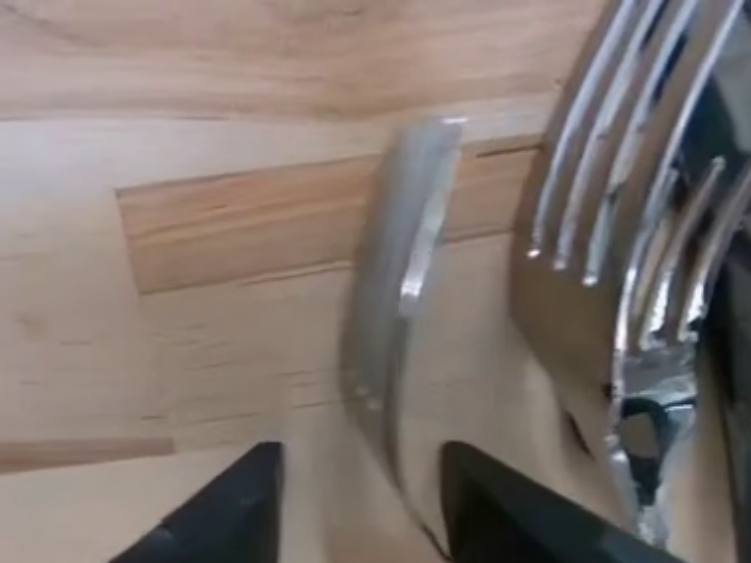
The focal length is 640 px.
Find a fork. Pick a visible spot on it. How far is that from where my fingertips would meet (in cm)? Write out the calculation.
Where the fingertips would meet: pixel (366, 474), depth: about 11.0 cm
Fork: pixel (609, 296), depth: about 8.8 cm
Ahead = object depth - fingertip depth = 8.8 - 11.0 = -2.2 cm
Right of the fingertips: about 3.1 cm
Down from the fingertips: about -2.8 cm
Distance = sqrt(ahead^2 + right^2 + down^2) = sqrt((-2.2)^2 + 3.1^2 + (-2.8)^2) = 4.7 cm
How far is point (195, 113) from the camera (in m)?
0.087
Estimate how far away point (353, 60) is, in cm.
8.5
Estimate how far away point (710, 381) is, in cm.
10.1
